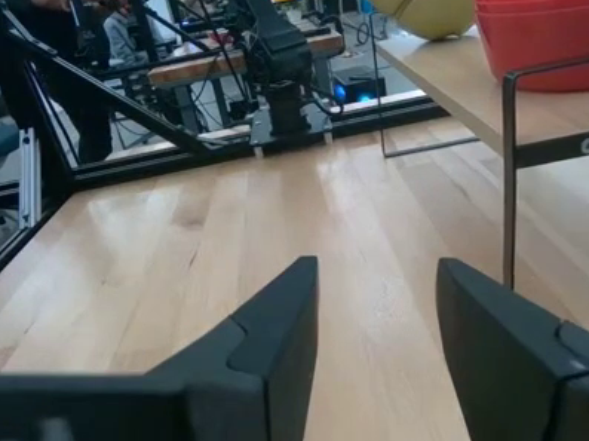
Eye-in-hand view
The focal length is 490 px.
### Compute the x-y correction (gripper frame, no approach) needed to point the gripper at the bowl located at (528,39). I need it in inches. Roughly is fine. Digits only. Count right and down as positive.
4, -2

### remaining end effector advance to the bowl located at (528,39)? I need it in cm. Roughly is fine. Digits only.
18

